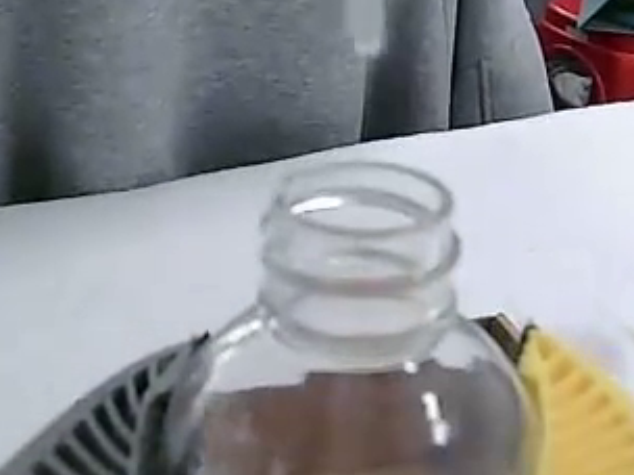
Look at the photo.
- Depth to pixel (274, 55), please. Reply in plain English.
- The camera is 52.0 cm from pixel (274, 55).
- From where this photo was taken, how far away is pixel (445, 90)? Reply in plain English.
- I'd estimate 59.2 cm.
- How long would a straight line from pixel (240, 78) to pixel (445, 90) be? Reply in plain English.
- Approximately 14.3 cm.
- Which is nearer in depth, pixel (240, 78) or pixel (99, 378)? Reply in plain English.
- Pixel (99, 378) is closer.
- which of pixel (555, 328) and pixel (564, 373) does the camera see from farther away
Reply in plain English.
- That would be pixel (555, 328).
